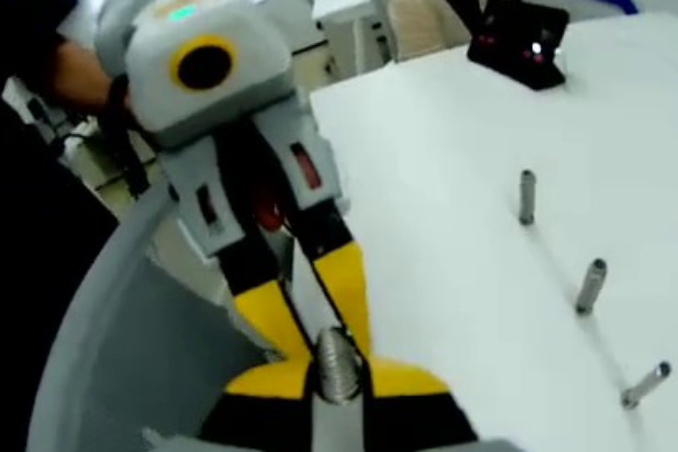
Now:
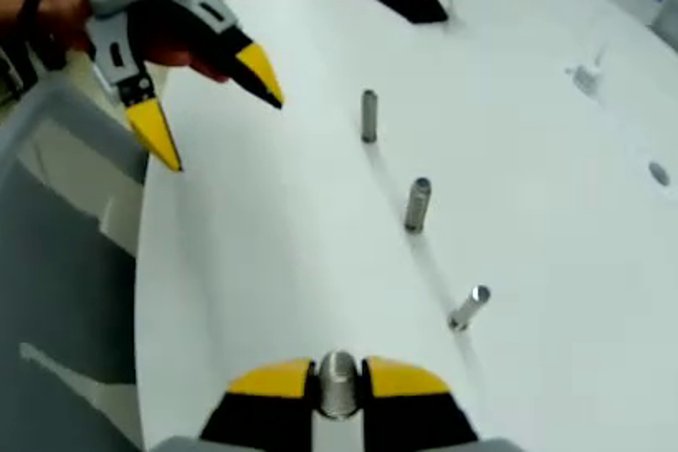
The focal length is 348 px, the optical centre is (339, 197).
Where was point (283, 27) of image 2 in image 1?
[409, 109]
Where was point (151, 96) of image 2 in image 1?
moved
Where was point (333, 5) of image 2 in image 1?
[451, 82]
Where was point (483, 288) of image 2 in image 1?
[664, 364]
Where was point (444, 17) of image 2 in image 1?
[562, 79]
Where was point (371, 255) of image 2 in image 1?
[545, 345]
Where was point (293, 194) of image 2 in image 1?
[459, 287]
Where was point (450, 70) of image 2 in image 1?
[584, 136]
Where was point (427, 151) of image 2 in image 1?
[586, 224]
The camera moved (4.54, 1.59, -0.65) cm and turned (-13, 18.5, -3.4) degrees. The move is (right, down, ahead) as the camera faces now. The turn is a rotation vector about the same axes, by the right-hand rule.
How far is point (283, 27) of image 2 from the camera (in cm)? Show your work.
Match in image 1: (409, 109)
Lens distortion: too large to triangulate
Depth by eye ~ 52.3 cm
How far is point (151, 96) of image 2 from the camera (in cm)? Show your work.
Match in image 1: it moved, so can't triangulate
Depth by eye ~ 18.2 cm
